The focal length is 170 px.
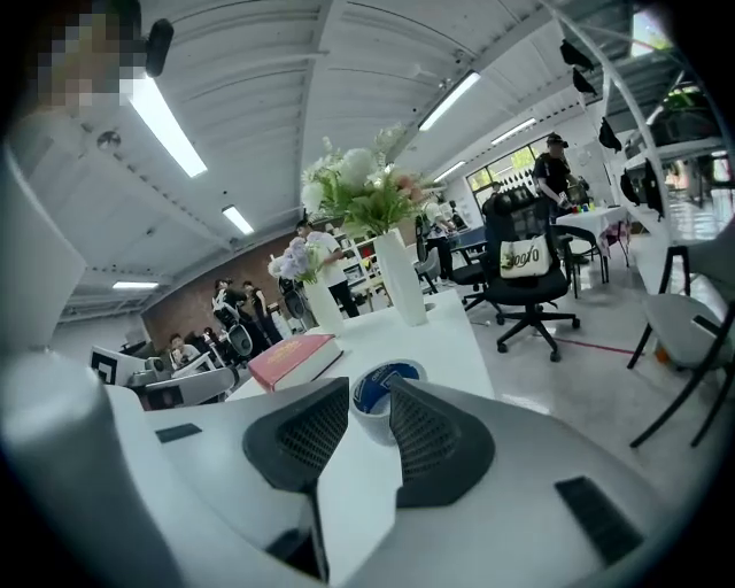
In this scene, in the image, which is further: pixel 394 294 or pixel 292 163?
pixel 292 163

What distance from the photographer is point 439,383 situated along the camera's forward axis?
0.657 feet

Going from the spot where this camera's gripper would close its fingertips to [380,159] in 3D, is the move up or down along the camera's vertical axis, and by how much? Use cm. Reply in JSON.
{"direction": "up", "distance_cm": 31.0}

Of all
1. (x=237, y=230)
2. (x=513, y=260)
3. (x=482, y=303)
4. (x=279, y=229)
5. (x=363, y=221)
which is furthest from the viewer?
(x=279, y=229)

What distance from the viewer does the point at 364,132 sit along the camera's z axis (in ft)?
7.189

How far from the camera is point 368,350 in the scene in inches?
14.27

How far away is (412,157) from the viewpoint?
11.197 feet

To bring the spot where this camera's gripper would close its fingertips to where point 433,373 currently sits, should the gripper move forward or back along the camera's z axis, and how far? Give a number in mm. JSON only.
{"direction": "forward", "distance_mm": 114}

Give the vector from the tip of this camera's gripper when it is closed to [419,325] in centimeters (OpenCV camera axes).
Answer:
(12.2, 1.9, 27.0)

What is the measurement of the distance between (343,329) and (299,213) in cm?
449.2

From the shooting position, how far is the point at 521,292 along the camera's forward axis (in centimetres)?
82.1

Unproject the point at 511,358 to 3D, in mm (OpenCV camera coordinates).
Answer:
(974, 445, 941)

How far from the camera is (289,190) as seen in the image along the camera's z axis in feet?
9.784

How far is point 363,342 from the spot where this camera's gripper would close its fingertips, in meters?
0.311

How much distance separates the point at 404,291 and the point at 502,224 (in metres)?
1.454

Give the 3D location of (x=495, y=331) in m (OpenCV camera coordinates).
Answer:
(1.095, 0.326, 1.282)

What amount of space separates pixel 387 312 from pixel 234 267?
478.3cm

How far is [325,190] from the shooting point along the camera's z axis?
25.0 centimetres

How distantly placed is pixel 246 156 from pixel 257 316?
297.9 centimetres

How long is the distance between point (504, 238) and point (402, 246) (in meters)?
1.365

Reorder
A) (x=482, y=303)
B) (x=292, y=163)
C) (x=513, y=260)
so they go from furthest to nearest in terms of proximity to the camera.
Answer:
1. (x=292, y=163)
2. (x=482, y=303)
3. (x=513, y=260)

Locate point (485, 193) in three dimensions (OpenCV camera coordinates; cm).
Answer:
(382.6, -327.2, 458.7)

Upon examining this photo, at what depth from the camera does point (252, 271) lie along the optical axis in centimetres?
391.4

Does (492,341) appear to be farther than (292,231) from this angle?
No

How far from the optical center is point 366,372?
0.207 metres

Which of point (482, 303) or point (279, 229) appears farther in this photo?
point (279, 229)

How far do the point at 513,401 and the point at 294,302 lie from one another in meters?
2.668
